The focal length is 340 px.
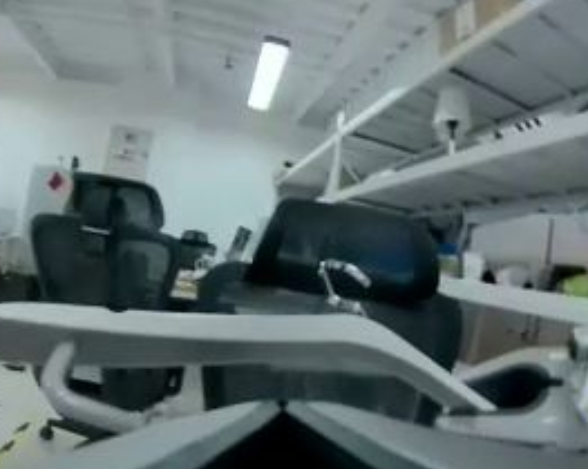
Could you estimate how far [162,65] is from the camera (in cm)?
303.5

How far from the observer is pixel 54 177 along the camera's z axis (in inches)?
107.54

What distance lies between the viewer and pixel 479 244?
9.331ft

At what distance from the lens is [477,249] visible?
286.0 cm

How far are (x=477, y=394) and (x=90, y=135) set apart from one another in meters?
3.965

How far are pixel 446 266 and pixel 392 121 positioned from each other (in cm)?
89.3

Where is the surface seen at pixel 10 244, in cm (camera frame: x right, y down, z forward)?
(-277.8, 9.1, 266.4)

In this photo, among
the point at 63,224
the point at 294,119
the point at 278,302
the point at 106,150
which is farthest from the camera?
the point at 294,119

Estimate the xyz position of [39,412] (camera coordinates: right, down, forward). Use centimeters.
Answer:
(-123.5, 87.8, 126.8)

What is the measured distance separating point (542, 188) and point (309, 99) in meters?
2.721

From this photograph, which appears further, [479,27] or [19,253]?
[19,253]

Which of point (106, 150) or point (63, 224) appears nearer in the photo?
point (63, 224)

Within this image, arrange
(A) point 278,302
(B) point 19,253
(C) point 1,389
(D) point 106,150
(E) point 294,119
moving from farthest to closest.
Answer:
(E) point 294,119, (D) point 106,150, (B) point 19,253, (C) point 1,389, (A) point 278,302

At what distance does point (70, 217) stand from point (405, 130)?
1.731 meters

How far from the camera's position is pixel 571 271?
36.54 inches

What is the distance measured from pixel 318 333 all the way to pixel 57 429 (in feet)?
5.529

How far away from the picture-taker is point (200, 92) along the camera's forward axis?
361.6 cm

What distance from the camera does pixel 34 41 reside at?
2472mm

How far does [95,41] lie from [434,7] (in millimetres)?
3066

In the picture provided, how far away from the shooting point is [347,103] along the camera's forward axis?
12.048ft

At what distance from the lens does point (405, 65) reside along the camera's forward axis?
8.366 feet

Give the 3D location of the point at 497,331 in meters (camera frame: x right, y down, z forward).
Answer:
(1.047, 0.492, 1.566)

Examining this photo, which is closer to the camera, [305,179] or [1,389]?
[1,389]
